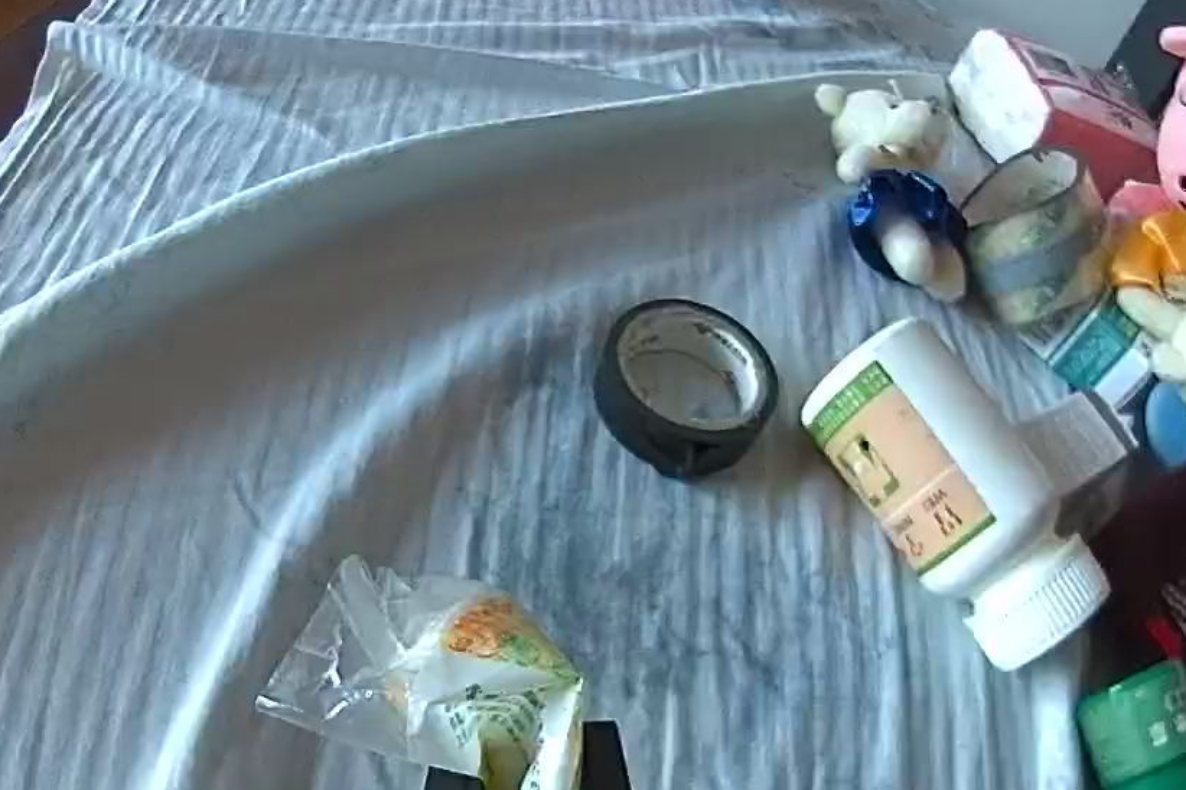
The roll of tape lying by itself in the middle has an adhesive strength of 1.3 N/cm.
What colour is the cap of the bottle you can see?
White
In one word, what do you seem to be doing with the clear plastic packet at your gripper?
Grasping
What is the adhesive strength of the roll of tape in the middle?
1.3 N/cm
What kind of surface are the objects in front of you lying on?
They are lying on a pale, wrinkled cloth.
Please work out how wide the black tape roll seen at (x=686, y=389) is.
2.2 inches.
